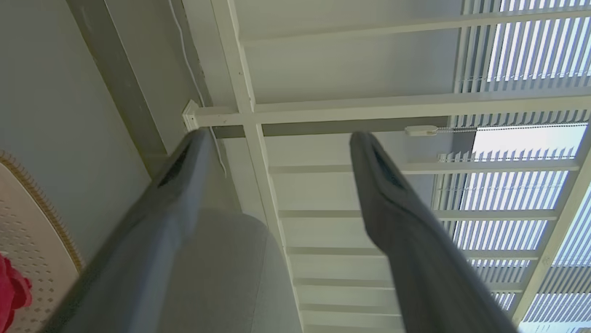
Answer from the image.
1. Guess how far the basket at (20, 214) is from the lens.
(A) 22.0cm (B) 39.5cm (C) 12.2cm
(B)
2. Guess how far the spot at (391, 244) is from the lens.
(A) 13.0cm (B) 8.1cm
(B)
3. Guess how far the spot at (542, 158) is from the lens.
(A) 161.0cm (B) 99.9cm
(B)
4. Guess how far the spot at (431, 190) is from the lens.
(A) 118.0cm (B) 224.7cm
(A)
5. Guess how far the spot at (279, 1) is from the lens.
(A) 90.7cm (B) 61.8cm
(A)
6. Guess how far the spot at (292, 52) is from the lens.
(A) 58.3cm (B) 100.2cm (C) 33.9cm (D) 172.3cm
(B)
